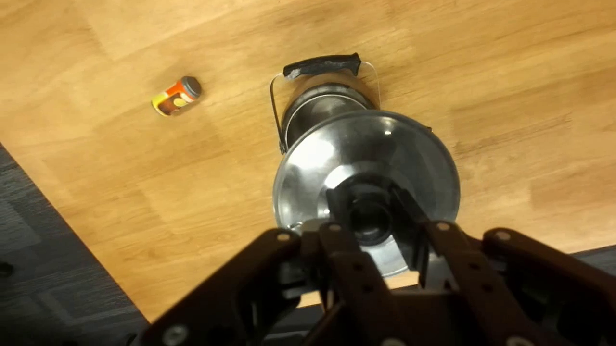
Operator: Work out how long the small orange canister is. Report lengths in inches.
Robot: 2.4 inches.
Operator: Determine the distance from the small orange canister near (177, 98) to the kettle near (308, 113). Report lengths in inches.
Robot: 6.4 inches.
